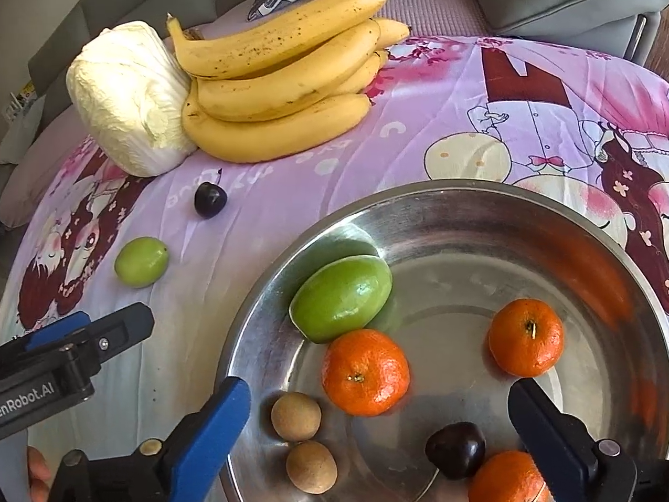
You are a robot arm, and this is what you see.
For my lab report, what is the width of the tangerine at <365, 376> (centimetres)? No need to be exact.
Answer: Around 4cm, I'd say.
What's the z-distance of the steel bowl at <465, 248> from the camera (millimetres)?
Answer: 180mm, roughly.
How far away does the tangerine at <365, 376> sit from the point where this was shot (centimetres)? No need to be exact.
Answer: 13cm, roughly.
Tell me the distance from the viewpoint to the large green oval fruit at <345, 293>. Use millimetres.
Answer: 154mm, roughly.
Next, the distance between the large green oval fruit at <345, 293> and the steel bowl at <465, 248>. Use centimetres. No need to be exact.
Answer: I'd say 8cm.
